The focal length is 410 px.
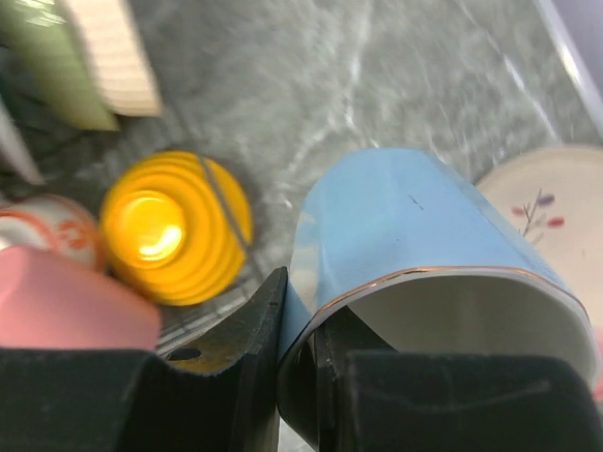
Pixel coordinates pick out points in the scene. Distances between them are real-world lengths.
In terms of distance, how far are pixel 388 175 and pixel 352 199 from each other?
0.017 m

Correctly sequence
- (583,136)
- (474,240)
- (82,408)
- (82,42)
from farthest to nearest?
(583,136)
(82,42)
(474,240)
(82,408)

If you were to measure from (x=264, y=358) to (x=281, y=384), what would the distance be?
0.047 feet

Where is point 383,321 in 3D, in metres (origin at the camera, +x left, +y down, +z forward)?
(-0.031, 0.036, 0.153)

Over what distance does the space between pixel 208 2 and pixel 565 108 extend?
12.69 inches

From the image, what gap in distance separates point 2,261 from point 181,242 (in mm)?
105

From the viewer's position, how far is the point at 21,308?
23.7cm

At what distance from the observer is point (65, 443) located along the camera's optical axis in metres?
0.030

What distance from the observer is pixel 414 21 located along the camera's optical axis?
346mm

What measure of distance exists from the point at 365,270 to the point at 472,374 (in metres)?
0.063

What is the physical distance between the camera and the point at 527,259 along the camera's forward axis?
9.3 centimetres

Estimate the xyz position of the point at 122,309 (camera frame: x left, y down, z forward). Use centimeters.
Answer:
(12.6, 6.0, 29.1)

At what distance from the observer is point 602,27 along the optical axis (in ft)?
1.090

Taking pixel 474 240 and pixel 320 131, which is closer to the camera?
pixel 474 240

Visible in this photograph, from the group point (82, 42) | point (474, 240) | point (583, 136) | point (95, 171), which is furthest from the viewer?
point (95, 171)

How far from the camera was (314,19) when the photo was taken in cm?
35.4

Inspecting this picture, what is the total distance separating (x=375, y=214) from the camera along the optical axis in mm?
112

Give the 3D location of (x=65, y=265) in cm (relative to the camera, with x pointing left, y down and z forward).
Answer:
(15.4, 2.6, 27.0)

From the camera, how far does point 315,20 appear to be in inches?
13.94

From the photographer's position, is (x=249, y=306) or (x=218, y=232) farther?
(x=218, y=232)

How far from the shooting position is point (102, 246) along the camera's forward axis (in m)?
0.337

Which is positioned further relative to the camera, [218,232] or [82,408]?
[218,232]

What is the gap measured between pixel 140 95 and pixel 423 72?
22.8 centimetres
